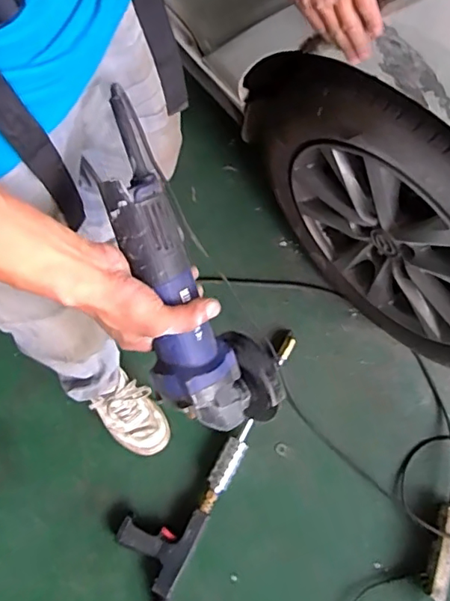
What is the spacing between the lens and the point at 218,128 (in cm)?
126.9

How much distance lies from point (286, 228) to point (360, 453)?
0.535 m

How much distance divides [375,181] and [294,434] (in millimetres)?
631

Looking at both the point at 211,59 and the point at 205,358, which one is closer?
the point at 205,358

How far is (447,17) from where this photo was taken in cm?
46.7

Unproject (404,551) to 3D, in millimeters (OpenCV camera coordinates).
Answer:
(374, 518, 1149)

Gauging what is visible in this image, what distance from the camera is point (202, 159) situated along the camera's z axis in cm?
126.9

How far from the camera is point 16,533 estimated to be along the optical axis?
1.154m

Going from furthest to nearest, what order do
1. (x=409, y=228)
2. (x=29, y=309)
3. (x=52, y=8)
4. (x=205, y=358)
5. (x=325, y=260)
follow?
(x=325, y=260), (x=409, y=228), (x=29, y=309), (x=205, y=358), (x=52, y=8)

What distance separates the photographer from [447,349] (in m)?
1.011

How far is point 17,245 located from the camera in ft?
1.294

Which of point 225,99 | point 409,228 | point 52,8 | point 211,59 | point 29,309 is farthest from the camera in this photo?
point 225,99

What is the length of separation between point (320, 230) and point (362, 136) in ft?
1.359

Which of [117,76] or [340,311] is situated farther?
[340,311]

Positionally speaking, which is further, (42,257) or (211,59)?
(211,59)

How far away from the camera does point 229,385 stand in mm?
532

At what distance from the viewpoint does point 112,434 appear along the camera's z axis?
1148mm

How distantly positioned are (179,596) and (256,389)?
773mm

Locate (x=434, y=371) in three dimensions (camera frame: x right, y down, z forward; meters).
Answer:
(0.476, 0.159, 1.216)

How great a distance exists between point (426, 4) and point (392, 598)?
1.111m

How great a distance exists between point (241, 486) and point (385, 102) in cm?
83.1

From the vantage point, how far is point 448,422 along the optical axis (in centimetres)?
119.7

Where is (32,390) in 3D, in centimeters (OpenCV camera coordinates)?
(-42.0, 19.3, 119.3)
